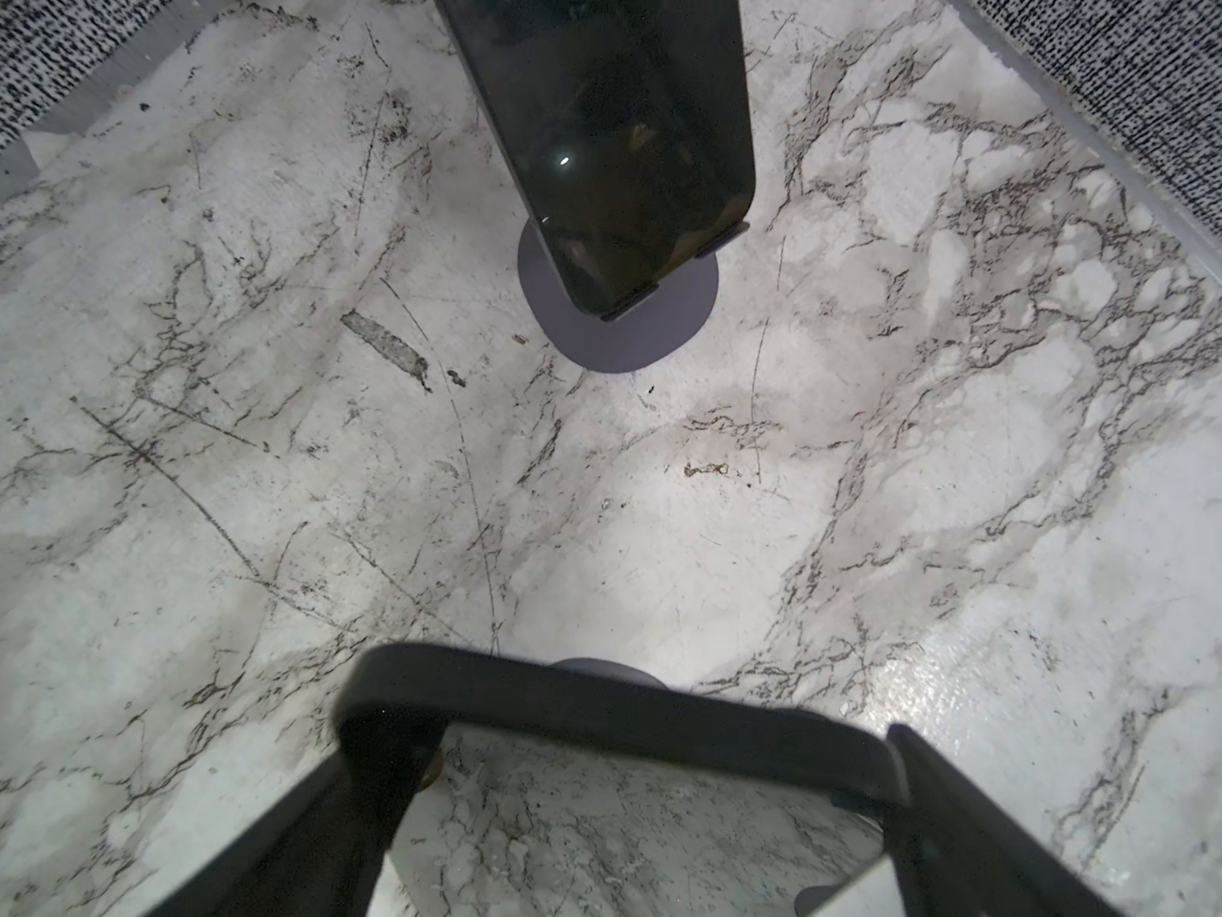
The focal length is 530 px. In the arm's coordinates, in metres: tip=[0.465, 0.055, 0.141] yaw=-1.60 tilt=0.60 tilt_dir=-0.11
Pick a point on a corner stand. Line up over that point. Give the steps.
Corner stand: at (624, 343)
Spot straight below the gripper: (628, 634)
Offset right in the image ~ -0.004 m
Offset up in the image ~ 0.117 m
Image right, in the arm's axes = (cos(yaw), sin(yaw)) = (cos(-1.60), sin(-1.60)) = (-0.029, -1.000)
Image up, in the arm's axes = (-sin(yaw), cos(yaw)) = (1.000, -0.029)
Move = offset right * image right + offset up * image up = -0.004 * (-0.029, -1.000) + 0.117 * (1.000, -0.029) = (0.117, 0.001) m
New position = tip + move = (0.465, 0.055) + (0.117, 0.001) = (0.582, 0.056) m
Length of the move = sqrt(0.117**2 + 0.001**2) = 0.117 m
Lined up to begin with (within 0.02 m)? 0.117 >= 0.02, so no
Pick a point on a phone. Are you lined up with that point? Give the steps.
Phone: at (608, 84)
Spot straight below the gripper: (628, 634)
Offset right in the image ~ -0.010 m
Offset up in the image ~ 0.142 m
Image right, in the arm's axes = (cos(yaw), sin(yaw)) = (cos(-1.60), sin(-1.60)) = (-0.029, -1.000)
Image up, in the arm's axes = (-sin(yaw), cos(yaw)) = (1.000, -0.029)
Move = offset right * image right + offset up * image up = -0.010 * (-0.029, -1.000) + 0.142 * (1.000, -0.029) = (0.142, 0.006) m
New position = tip + move = (0.465, 0.055) + (0.142, 0.006) = (0.607, 0.061) m
Length of the move = sqrt(0.142**2 + 0.006**2) = 0.142 m
Lined up (within 0.02 m)? 0.142 >= 0.02, so no
